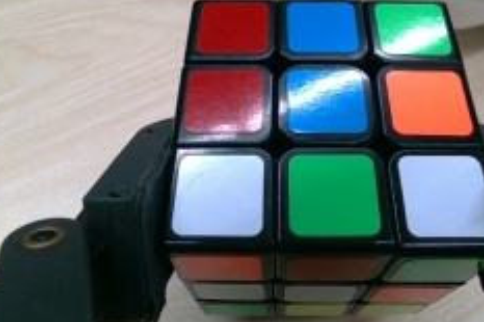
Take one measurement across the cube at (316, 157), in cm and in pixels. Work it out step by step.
Physical size ≈ 5.2 cm
Endpoints: (175, 157), (482, 157)
Size in the image = 482 − 175 = 307 px
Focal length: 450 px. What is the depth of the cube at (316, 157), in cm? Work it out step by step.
Distance from the camera = focal length × physical size ÷ size in the image = 450 × 5.2 ÷ 307 = 7.6 cm
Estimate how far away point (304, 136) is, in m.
0.08
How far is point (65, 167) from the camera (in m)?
0.16
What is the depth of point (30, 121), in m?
0.17
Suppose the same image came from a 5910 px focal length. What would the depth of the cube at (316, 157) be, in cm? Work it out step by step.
Distance from the camera = focal length × physical size ÷ size in the image = 5910 × 5.2 ÷ 307 = 100.1 cm
